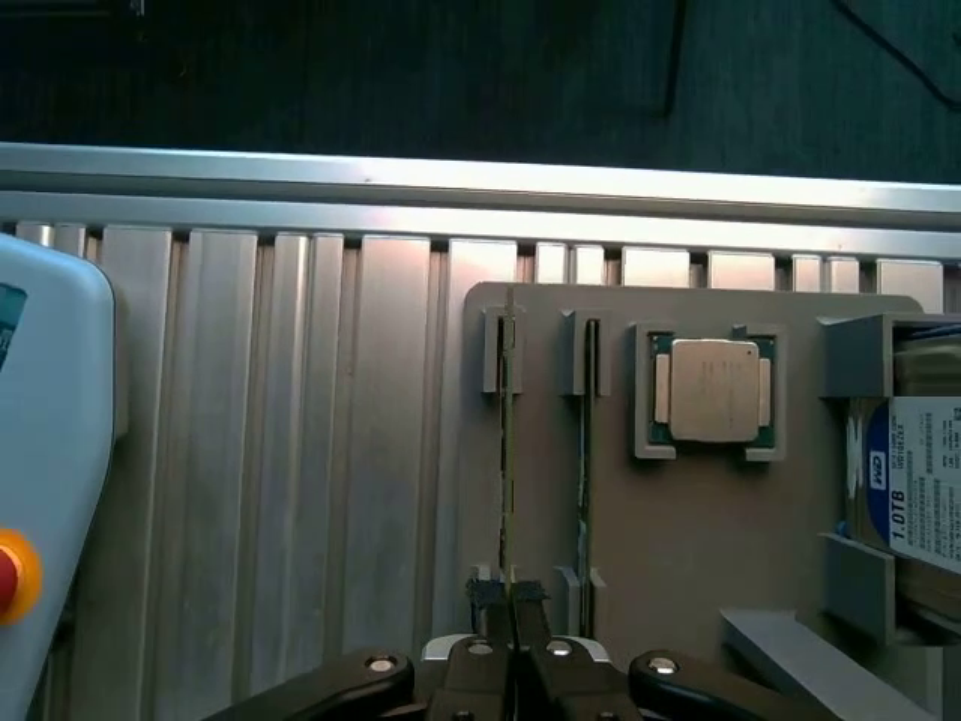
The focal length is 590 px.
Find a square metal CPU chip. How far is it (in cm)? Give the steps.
Pixel: (715, 374)
Edge pixels: (714, 340), (714, 442)
Apparent size = 442 - 340 = 102 px
Actual size: about 4.3 cm
Distance from the camera = focal length * actual size / apparent size = 590 * 4.3 / 102 = 24.9 cm
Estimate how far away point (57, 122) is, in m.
1.098
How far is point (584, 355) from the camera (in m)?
0.241
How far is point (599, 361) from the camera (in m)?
0.237
